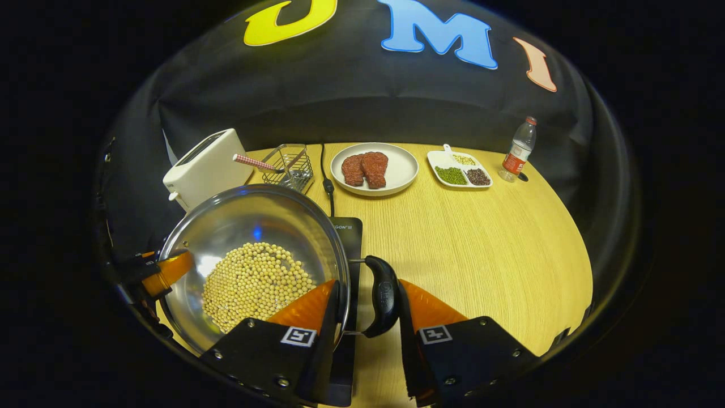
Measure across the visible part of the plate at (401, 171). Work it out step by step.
Actual size ≈ 20.3 cm
Edge pixels: (331, 169), (418, 169)
Size in pixels = 418 - 331 = 87 px
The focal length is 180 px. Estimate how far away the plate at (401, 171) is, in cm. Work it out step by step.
Depth = focal length × actual size / size in pixels = 180 × 20.3 / 87 = 42.0 cm
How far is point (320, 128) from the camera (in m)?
0.494
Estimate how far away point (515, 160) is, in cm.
33.7
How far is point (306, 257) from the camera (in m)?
0.187
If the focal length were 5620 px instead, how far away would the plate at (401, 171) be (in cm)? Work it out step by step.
Depth = focal length × actual size / size in pixels = 5620 × 20.3 / 87 = 1311.3 cm
